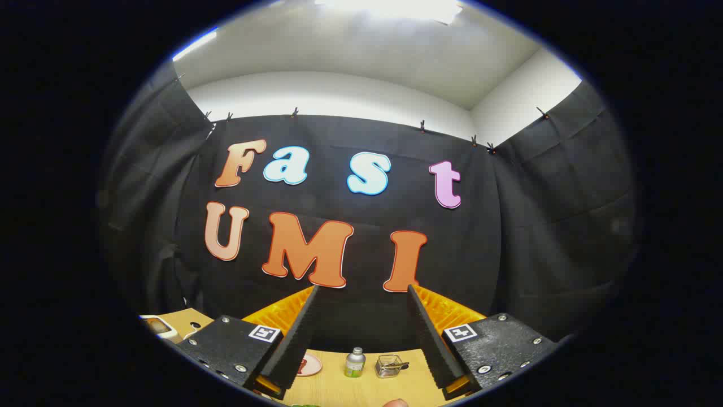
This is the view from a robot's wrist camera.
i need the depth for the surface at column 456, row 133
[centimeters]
about 209.3 centimeters

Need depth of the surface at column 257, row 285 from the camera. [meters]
about 0.666 meters

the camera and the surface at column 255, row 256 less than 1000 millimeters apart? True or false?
true

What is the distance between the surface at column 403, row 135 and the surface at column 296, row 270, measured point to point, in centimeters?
about 99.1 centimeters

